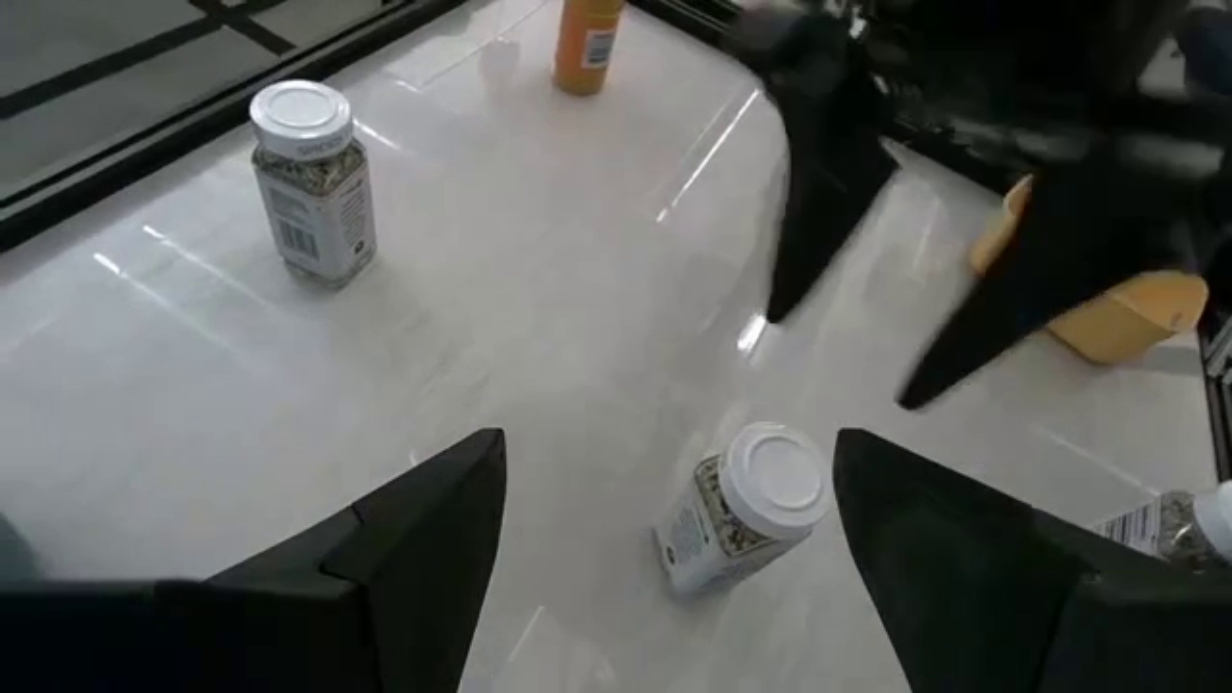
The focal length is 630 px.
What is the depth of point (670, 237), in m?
0.46
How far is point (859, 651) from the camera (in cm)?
32.0
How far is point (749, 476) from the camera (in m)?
0.24
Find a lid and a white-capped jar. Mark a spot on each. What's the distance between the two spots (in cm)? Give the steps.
Lid: pixel (297, 108), depth ≈ 29.5 cm
White-capped jar: pixel (310, 160), depth ≈ 29.7 cm
Difference in the image plane ≈ 2.5 cm
Depth difference = 29.7 - 29.5 = 0.2 cm
Distance = √(difference in the image plane² + depth difference²) = √(2.5² + 0.2²) = 2.5 cm
